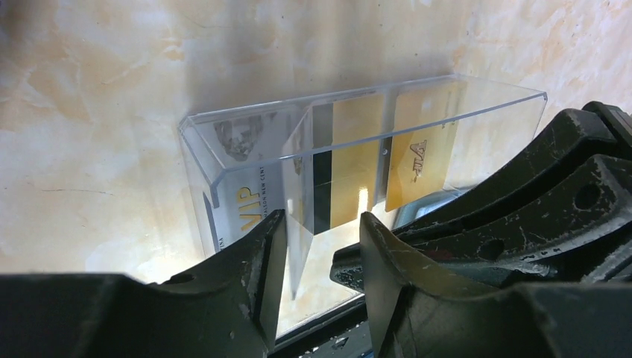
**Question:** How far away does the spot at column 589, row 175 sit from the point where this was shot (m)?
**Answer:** 0.091

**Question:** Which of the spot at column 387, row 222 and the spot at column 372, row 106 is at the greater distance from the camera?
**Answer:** spot at column 387, row 222

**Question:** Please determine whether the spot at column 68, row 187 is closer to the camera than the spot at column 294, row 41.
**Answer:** Yes.

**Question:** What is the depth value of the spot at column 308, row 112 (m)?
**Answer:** 0.176

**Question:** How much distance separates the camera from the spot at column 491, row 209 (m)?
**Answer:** 0.123

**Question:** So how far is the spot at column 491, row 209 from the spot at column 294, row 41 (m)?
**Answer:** 0.117

